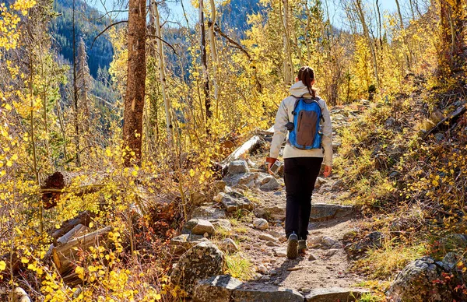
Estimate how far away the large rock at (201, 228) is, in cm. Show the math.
Endpoints: (184, 227), (214, 229)
Real span ≈ 38.7 cm
Span in pixels = sqrt((214 - 184)^2 + (229 - 227)^2) = 30 px
Focal length ≈ 400 px
Distance from the camera = focal length * real span / span in pixels = 400 * 38.7 / 30 = 516.0 cm
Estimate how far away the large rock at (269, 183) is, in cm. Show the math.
Endpoints: (259, 185), (280, 185)
Real span ≈ 38.5 cm
Span in pixels = 280 - 259 = 21 px
Distance from the camera = focal length * real span / span in pixels = 400 * 38.5 / 21 = 733.3 cm
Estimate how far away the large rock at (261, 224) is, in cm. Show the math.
Endpoints: (252, 223), (268, 223)
Real span ≈ 22.9 cm
Span in pixels = 268 - 252 = 16 px
Distance from the camera = focal length * real span / span in pixels = 400 * 22.9 / 16 = 572.5 cm
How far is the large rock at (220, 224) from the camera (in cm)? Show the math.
Endpoints: (211, 223), (231, 223)
Real span ≈ 26.4 cm
Span in pixels = 231 - 211 = 20 px
Distance from the camera = focal length * real span / span in pixels = 400 * 26.4 / 20 = 528.0 cm
